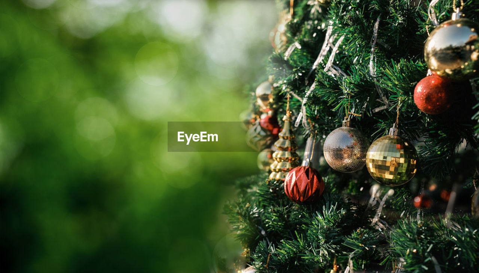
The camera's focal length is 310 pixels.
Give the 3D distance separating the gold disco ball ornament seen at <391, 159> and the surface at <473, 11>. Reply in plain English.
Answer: Straight-line distance, the gold disco ball ornament seen at <391, 159> to the surface at <473, 11>: 19.1 centimeters.
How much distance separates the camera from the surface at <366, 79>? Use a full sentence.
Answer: The camera is separated from the surface at <366, 79> by 39.6 centimeters.
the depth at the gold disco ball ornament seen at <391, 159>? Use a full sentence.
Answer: The gold disco ball ornament seen at <391, 159> has a depth from the camera of 35.8 centimeters.
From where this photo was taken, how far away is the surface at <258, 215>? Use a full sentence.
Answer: Along the camera's viewing axis, the surface at <258, 215> is 52.7 centimeters out.
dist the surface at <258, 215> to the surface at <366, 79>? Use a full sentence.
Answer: A straight line from the surface at <258, 215> to the surface at <366, 79> would be 27.7 centimeters long.
